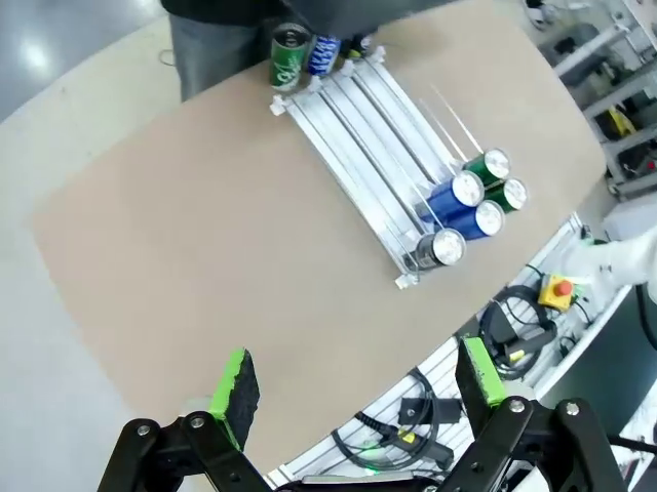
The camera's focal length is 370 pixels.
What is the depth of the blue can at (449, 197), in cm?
53.9
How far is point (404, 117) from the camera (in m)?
0.643
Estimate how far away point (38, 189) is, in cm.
127.4
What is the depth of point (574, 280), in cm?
81.0
